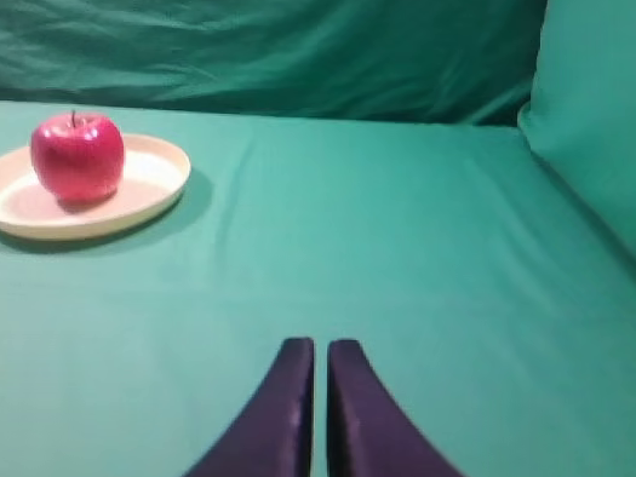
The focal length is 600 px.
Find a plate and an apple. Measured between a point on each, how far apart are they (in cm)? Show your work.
Plate: pixel (6, 193), depth ≈ 54.3 cm
Apple: pixel (76, 148), depth ≈ 49.6 cm
Offset in the image plane ≈ 8.9 cm
Depth offset = 54.3 − 49.6 = 4.7 cm
Straight-line distance = √(offset in the image plane² + depth offset²) = √(8.9² + 4.7²) = 10.1 cm
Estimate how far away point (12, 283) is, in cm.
43.4
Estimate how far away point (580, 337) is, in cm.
39.2
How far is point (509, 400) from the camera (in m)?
0.344
